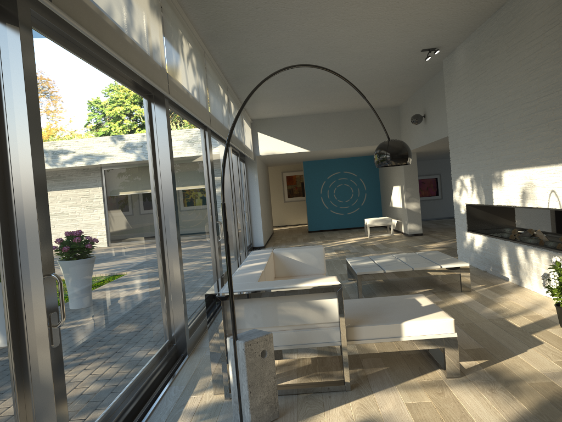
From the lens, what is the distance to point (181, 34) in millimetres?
4548

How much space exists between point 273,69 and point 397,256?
318 centimetres

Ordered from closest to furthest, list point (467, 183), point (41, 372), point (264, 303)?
point (41, 372) → point (264, 303) → point (467, 183)

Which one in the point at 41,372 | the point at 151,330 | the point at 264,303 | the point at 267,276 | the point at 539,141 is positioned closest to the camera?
the point at 41,372

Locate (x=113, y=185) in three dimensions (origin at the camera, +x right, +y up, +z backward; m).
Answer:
(-1.02, 0.11, -2.97)

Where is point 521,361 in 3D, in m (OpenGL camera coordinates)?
(1.58, -1.03, -3.20)

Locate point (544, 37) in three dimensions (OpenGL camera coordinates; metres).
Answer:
(2.41, 1.53, -4.45)

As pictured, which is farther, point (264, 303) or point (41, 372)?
point (264, 303)

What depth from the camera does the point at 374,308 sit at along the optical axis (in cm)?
343

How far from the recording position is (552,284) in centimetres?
372

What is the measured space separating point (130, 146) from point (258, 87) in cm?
111

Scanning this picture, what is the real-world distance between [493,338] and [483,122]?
10.6 feet

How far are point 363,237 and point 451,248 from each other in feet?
11.6

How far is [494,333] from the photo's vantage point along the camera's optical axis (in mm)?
3811

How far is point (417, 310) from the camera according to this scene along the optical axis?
10.7 feet

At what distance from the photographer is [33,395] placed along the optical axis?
2.02m

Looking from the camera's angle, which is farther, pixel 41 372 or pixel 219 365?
pixel 219 365

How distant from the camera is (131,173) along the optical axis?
332 centimetres

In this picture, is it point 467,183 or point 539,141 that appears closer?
point 539,141

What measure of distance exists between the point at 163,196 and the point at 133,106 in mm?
756

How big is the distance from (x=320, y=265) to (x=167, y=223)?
5.92 ft

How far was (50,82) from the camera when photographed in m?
2.29

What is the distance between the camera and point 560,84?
4250 millimetres
